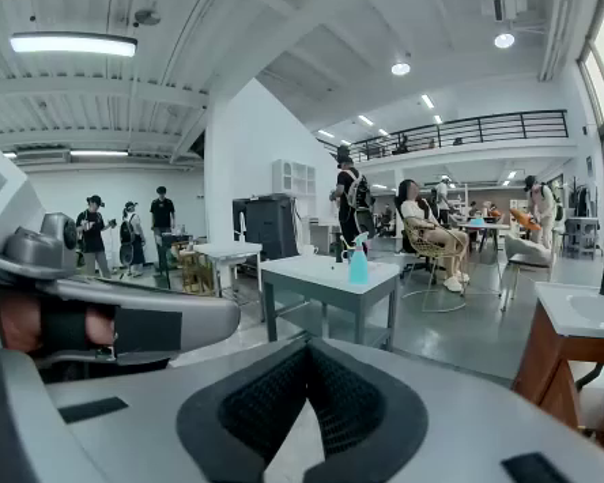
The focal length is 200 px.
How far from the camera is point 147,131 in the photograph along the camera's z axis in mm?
3158

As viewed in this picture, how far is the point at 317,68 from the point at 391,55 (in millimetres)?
2278

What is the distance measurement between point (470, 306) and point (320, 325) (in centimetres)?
129.6

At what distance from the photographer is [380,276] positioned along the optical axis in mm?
875

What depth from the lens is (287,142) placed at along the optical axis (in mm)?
3866

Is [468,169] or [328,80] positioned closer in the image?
[468,169]

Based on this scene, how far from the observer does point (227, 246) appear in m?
2.05

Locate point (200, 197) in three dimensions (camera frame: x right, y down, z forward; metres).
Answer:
(-2.683, -1.139, 5.086)

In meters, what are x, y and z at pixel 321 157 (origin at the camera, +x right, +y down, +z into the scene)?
(0.450, -1.967, 4.554)

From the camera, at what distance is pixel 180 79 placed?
6.475 feet

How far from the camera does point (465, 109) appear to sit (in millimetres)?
4120

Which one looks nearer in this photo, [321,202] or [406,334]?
[406,334]

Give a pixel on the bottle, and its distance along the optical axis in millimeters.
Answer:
(358, 265), 774 millimeters

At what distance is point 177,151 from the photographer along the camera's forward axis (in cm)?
377.0

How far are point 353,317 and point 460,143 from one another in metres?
6.18

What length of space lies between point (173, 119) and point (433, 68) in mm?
6500

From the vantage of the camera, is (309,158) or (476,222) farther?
(309,158)

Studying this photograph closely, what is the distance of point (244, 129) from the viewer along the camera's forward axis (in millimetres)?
3161
